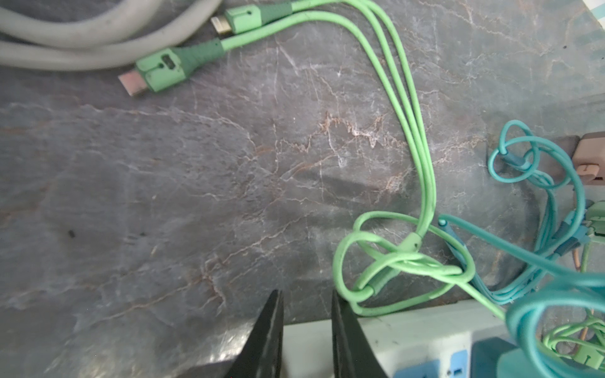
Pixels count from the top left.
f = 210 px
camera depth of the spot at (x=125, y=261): 8.1 cm
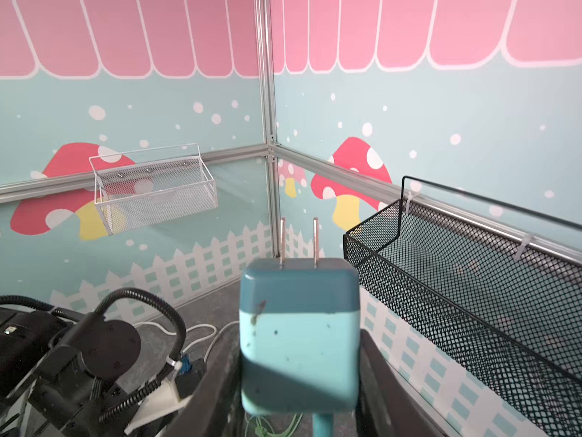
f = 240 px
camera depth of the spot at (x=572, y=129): 27.2 cm
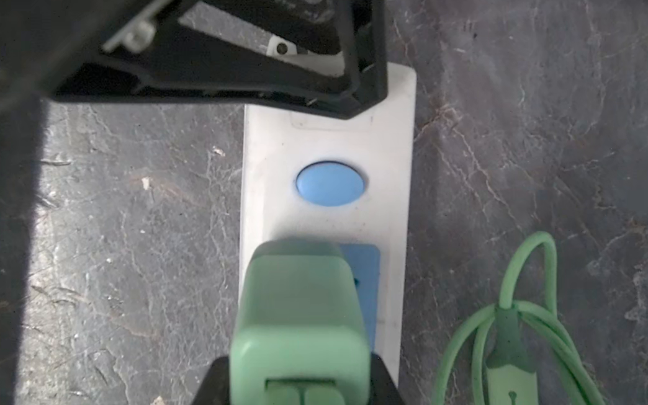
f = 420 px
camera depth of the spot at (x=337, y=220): 12.4 cm
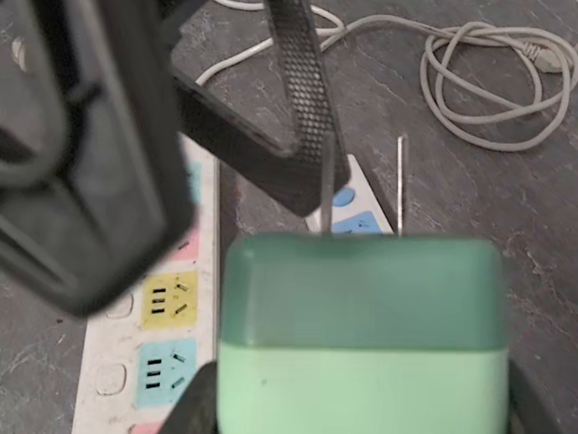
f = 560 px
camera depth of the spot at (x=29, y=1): 5.5 cm
